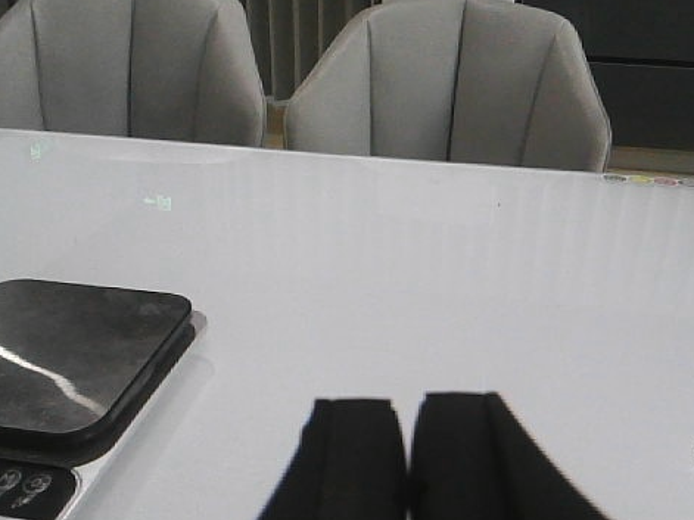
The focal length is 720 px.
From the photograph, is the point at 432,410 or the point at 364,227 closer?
the point at 432,410

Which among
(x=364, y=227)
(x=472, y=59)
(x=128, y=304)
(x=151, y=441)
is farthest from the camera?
(x=472, y=59)

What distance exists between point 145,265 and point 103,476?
0.837 ft

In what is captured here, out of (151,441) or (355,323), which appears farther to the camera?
(355,323)

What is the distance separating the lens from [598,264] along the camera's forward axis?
62.3 centimetres

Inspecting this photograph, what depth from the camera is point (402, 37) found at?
1.157 m

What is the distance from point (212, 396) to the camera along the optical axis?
44.1 centimetres

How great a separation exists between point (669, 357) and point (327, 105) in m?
0.748

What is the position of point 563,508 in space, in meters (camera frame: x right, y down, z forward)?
(0.025, 0.029, 0.083)

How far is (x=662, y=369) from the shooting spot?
47.8 centimetres

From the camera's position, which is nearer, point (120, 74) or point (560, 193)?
point (560, 193)

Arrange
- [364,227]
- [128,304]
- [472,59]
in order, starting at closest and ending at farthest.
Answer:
[128,304]
[364,227]
[472,59]

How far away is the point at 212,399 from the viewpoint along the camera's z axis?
43.8 centimetres

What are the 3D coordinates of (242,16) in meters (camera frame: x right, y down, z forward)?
(-0.169, -0.395, 1.192)

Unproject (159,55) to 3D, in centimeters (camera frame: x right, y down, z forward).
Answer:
(-30.4, -33.5, 120.8)

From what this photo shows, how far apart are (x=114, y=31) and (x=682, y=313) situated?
1.022m

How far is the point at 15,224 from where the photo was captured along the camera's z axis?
67.9 centimetres

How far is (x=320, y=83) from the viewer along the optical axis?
1.121m

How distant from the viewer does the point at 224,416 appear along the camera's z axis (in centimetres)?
42.5

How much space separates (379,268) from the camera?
0.608 meters

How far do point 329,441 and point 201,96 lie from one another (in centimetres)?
112.7

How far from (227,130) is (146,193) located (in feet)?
1.324

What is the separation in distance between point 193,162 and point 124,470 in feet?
1.729
